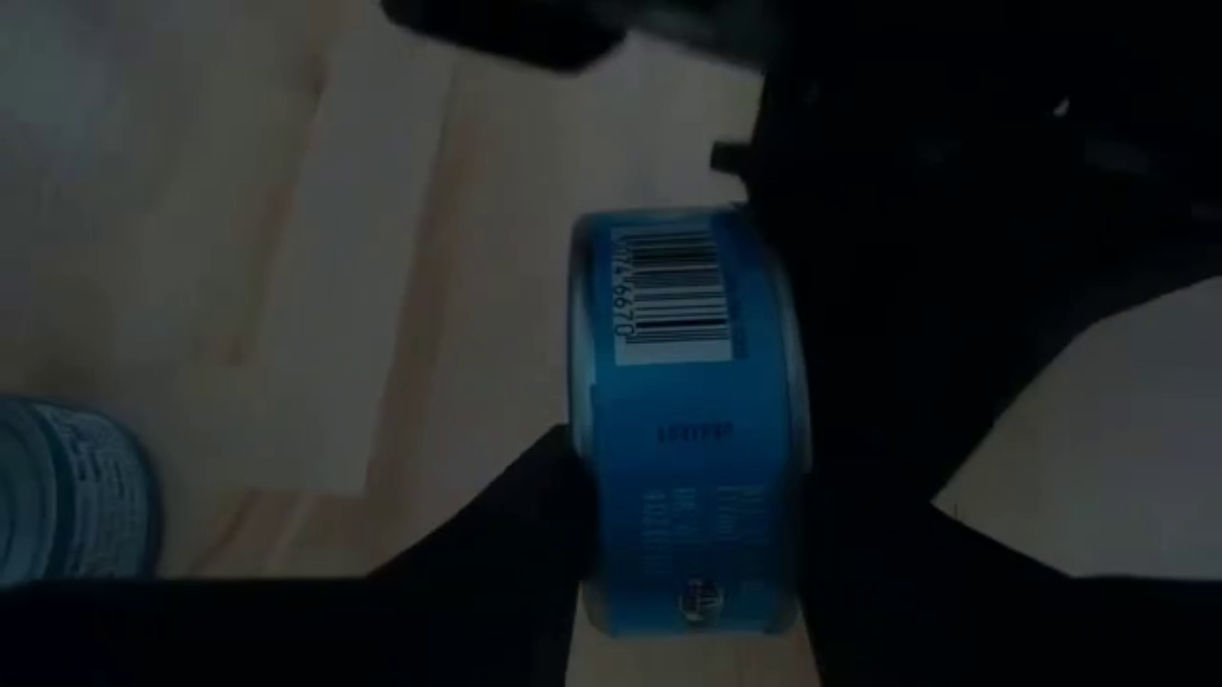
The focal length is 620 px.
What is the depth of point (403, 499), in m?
0.18
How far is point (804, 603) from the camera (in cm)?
8.9
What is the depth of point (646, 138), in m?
0.21
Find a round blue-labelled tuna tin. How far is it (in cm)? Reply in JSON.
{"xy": [690, 416], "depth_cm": 8.8}
